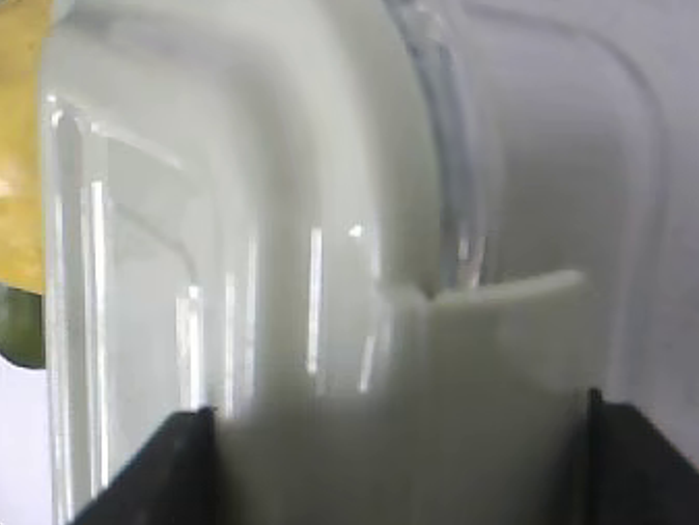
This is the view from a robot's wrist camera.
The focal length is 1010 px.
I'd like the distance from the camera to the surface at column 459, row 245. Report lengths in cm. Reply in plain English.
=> The z-distance from the camera to the surface at column 459, row 245 is 8.8 centimeters.
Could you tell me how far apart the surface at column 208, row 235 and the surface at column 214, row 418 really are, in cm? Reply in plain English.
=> Going straight from the surface at column 208, row 235 to the surface at column 214, row 418 covers 2.1 centimeters.
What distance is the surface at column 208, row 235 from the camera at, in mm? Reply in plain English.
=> The surface at column 208, row 235 sits 106 millimeters from the camera.
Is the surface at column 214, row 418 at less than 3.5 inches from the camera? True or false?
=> false
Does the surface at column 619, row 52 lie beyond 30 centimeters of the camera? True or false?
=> false
